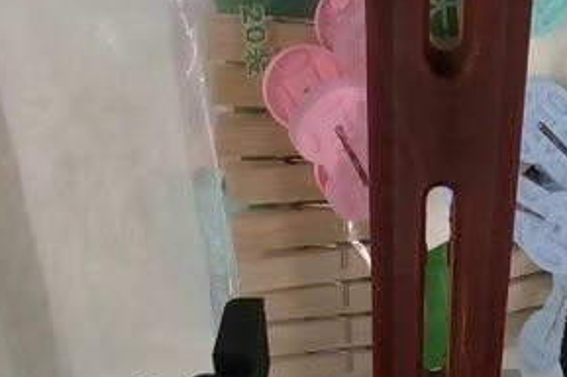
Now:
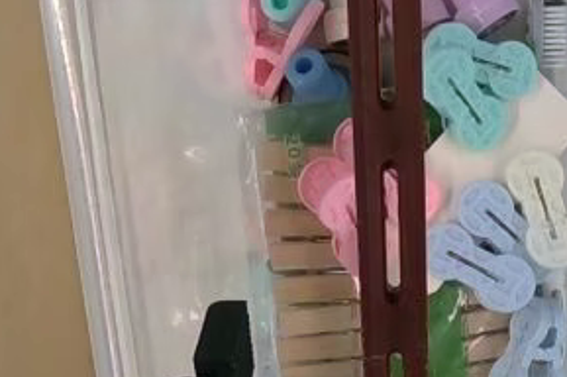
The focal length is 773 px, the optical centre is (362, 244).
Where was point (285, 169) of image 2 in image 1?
[242, 59]
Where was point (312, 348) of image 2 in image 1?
[289, 305]
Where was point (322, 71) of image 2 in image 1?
out of view
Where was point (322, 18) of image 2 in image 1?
out of view
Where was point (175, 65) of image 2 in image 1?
out of view
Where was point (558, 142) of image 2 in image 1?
out of view
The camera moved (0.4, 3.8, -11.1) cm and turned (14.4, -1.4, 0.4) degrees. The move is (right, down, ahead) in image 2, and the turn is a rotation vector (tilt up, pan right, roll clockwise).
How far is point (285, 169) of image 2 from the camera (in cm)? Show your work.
Match in image 1: (242, 59)
Lens distortion: small
Without the rotation = (242, 59) rotated by (-14.4, 1.4, -0.4) degrees = (264, 258)
Parallax in y = 258 - 169 = 89 px
Pixels from centre = 258 - 244 = 14 px
Depth = (focal length * move down - pixels from centre * move ahead) / parallax = (773 * 3.8 - 14 * (-11.1)) / 89 = (2937.4 - (-155.4)) / 89 = 3092.8 / 89 = 34.8 cm
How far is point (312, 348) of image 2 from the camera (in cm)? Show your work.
Match in image 1: (289, 305)
Lens distortion: small
Without the rotation = (289, 305) rotated by (-14.4, 1.4, -0.4) degrees = (306, 509)
Parallax in y = 509 - 348 = 161 px
Pixels from centre = 509 - 244 = 265 px
Depth = (focal length * move down - pixels from centre * move ahead) / parallax = (773 * 3.8 - 265 * (-11.1)) / 161 = (2937.4 - (-2941.5)) / 161 = 5878.9 / 161 = 36.5 cm
